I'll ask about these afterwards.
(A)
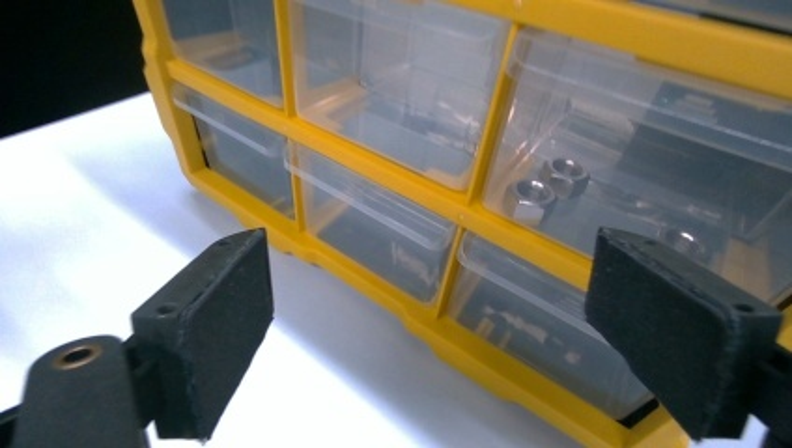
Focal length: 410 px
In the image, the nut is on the right.
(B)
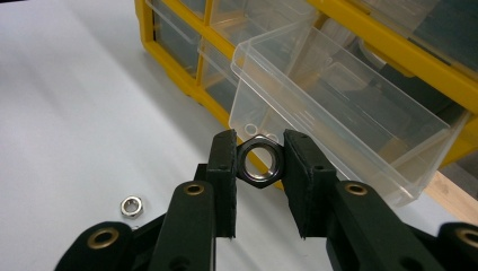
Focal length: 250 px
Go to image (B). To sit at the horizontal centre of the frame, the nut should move right.
